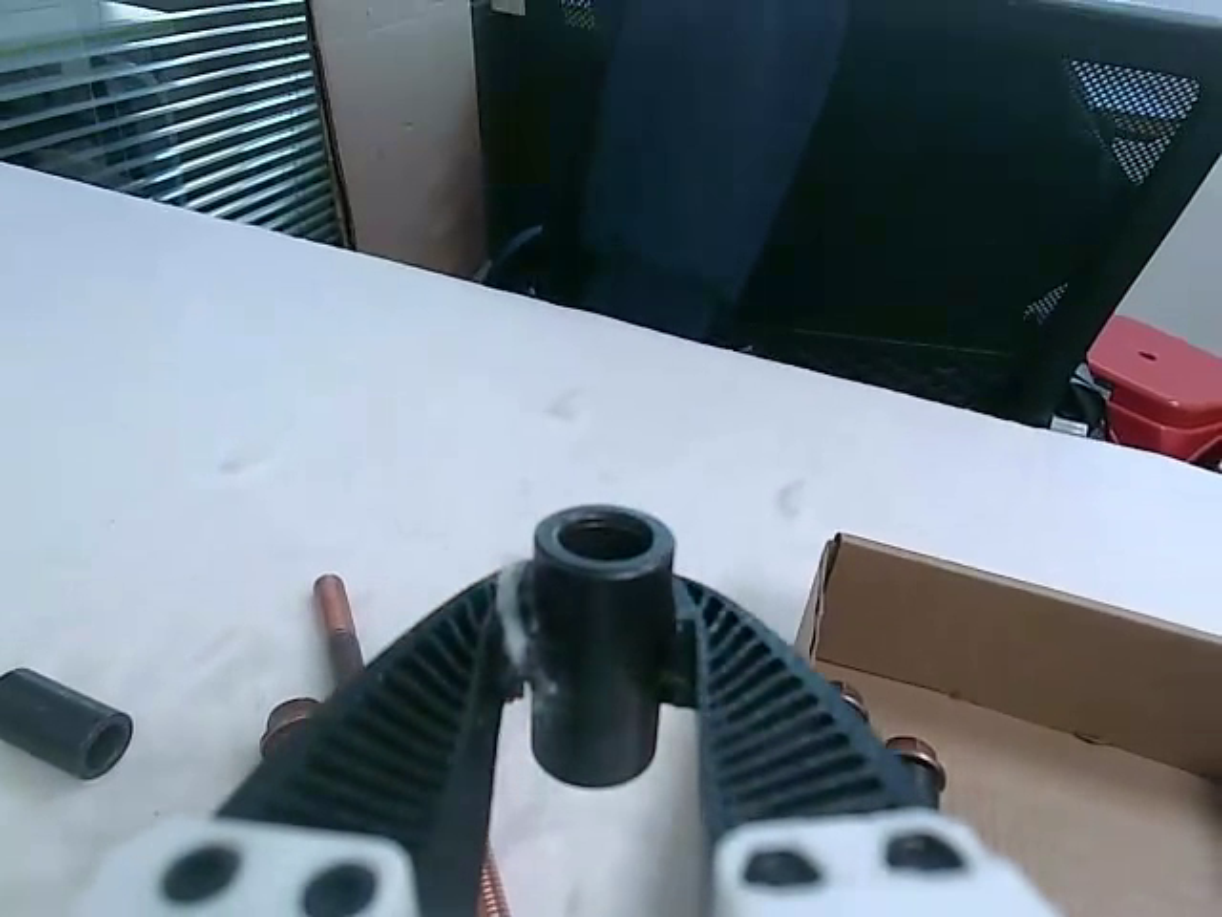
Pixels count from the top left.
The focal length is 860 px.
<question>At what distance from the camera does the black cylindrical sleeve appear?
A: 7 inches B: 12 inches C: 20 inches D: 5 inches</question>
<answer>D</answer>
